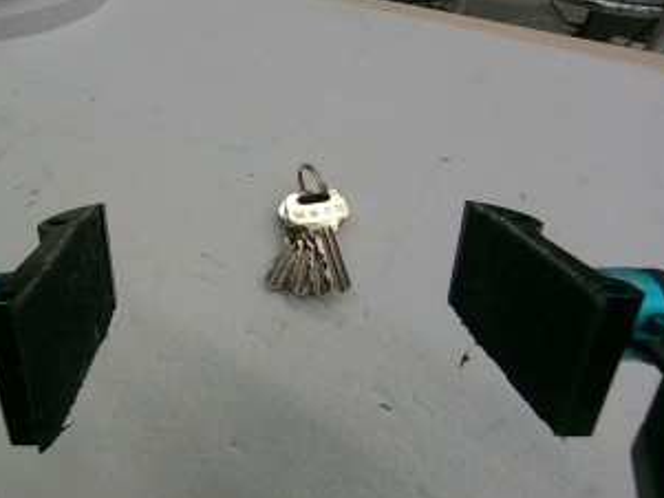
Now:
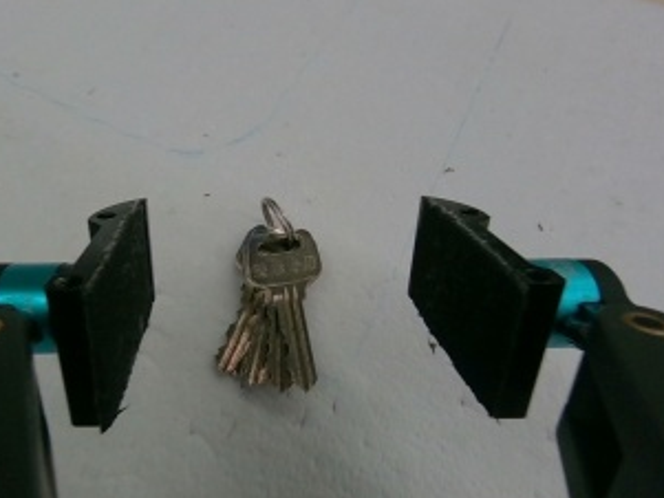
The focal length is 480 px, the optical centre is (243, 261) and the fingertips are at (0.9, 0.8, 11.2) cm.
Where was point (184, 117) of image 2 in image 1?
[229, 127]
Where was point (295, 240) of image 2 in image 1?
[327, 195]
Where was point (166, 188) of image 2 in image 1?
[218, 170]
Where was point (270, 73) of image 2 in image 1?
[297, 99]
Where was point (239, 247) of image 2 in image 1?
[279, 208]
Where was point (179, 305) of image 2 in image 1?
[233, 246]
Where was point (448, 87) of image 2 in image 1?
[442, 108]
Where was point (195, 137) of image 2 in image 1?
[239, 138]
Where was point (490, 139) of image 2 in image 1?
[478, 140]
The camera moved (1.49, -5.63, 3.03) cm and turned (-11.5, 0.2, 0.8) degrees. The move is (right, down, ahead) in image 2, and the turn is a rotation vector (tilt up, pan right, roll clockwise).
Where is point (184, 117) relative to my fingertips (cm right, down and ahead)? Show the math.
Match in image 1: (229, 127)
Lens distortion: small
With the camera's turn undone = (229, 127) rotated by (11.5, -0.2, -0.8) degrees = (223, 16)
Disparity in y = 16 - 117 = -101 px
Pixels from centre = 16 - 261 = -245 px
Depth = (focal length · move down - pixels from centre · move ahead) / disparity = (480 · (-5.63) - (-245) · 3.03) / (-101) = (-2702.4 - (-742.35)) / (-101) = -1960.05 / (-101) = 19.4 cm
Right of the camera = (x - centre x) · depth / focal length = (184 - 243) · 19.4 / 480 = -2.4 cm
Down from the camera = (y - centre y) · depth / focal length = (117 - 261) · 19.4 / 480 = -5.8 cm
Offset = (right, down, depth) - fingertips = (-2.4, -5.8, 19.4) - (0.9, 0.8, 11.2) = (-3.3, -6.6, 8.2) cm
Between the fingers? no
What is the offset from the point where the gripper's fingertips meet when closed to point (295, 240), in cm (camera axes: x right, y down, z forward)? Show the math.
Match in image 1: (327, 195)
Lens distortion: small
With the camera's turn undone = (327, 195) rotated by (11.5, -0.2, -0.8) degrees = (328, 91)
Disparity in y = 91 - 240 = -149 px
Pixels from centre = 91 - 261 = -170 px
Depth = (focal length · move down - pixels from centre · move ahead) / disparity = (480 · (-5.63) - (-170) · 3.03) / (-149) = (-2702.4 - (-515.1)) / (-149) = -2187.3 / (-149) = 14.7 cm
Right of the camera = (x - centre x) · depth / focal length = (295 - 243) · 14.7 / 480 = 1.6 cm
Down from the camera = (y - centre y) · depth / focal length = (240 - 261) · 14.7 / 480 = -0.6 cm
Offset = (right, down, depth) - fingertips = (1.6, -0.6, 14.7) - (0.9, 0.8, 11.2) = (0.7, -1.4, 3.5) cm
Between the fingers? no
